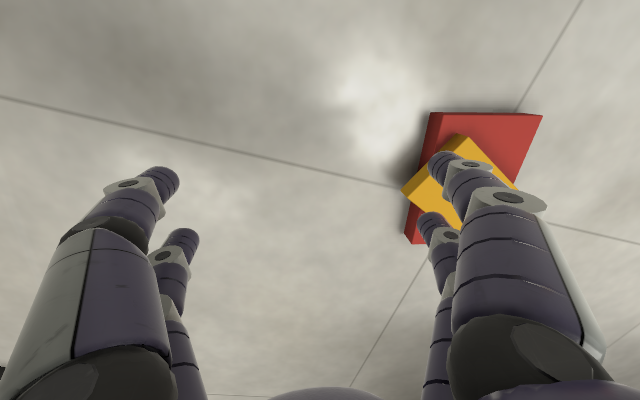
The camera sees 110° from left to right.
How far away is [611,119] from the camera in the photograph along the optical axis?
0.39m

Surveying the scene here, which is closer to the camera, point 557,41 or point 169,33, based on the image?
point 169,33

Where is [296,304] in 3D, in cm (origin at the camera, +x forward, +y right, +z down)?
(55.1, -5.8, 25.7)

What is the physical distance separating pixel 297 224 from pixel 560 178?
526mm

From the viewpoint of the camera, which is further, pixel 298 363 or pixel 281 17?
pixel 298 363

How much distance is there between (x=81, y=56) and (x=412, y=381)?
1.13m

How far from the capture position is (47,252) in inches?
17.19

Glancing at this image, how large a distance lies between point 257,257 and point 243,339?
28.6cm

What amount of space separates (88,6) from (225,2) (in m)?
0.17

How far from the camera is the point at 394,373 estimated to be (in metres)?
0.73

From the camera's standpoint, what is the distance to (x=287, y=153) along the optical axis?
0.38 m

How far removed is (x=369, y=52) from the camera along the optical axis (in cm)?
32.4

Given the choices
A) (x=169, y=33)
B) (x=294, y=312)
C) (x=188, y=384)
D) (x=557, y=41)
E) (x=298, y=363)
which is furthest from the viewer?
(x=298, y=363)

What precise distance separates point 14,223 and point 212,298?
0.37m

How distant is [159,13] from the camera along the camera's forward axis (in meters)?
0.29

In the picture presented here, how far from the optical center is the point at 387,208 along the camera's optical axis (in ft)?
1.46

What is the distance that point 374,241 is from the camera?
48.0cm

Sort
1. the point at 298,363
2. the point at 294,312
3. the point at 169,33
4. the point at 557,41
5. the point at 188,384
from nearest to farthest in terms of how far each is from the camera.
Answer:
1. the point at 188,384
2. the point at 169,33
3. the point at 557,41
4. the point at 294,312
5. the point at 298,363

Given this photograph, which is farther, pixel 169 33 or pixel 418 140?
pixel 418 140

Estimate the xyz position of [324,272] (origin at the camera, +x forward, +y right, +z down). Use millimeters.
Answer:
(510, 10, 165)

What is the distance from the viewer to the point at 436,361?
0.10 metres

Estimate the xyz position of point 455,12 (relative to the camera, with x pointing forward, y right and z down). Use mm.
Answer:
(309, 187, -259)

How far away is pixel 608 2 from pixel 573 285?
1.701 feet
